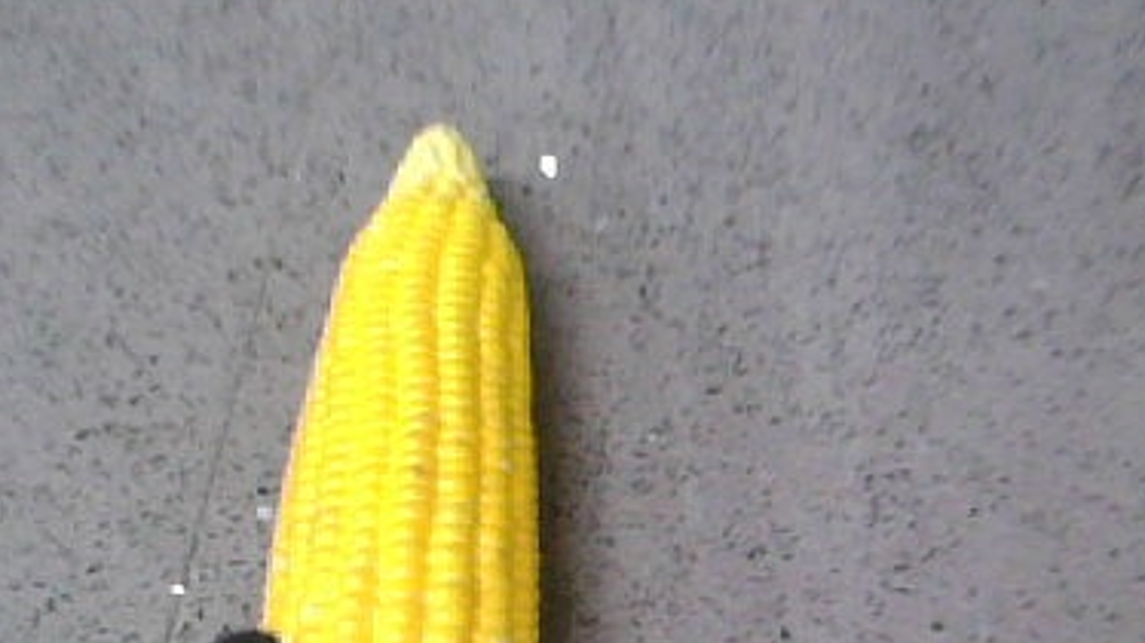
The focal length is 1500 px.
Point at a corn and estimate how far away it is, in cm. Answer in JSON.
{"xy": [405, 534], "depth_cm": 26.6}
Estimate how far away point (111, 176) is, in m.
0.383
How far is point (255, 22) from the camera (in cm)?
41.5
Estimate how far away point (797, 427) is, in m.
0.332
